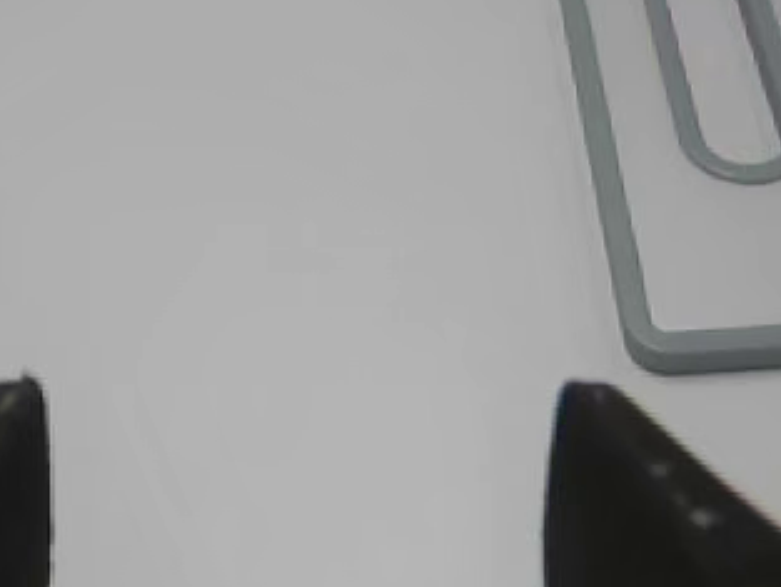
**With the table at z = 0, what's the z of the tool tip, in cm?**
22.1 centimeters

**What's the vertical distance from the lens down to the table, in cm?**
33.3 centimeters

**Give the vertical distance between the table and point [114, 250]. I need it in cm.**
0.0 centimeters

